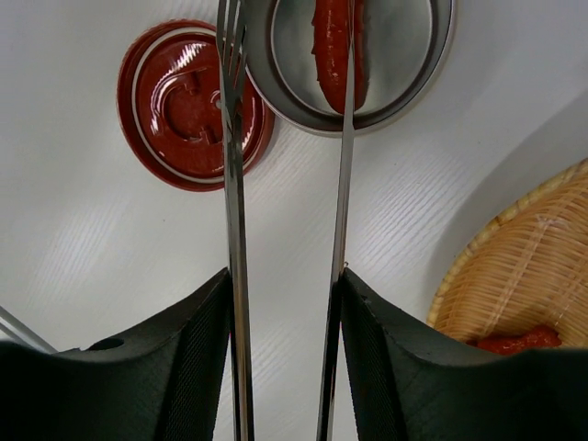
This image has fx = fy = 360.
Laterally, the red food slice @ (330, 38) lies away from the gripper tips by 25 mm to the right.
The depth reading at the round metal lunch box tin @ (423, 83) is 222 mm.
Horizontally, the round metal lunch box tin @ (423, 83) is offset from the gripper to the right.
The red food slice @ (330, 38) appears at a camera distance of 201 mm.
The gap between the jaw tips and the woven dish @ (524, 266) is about 190 mm.
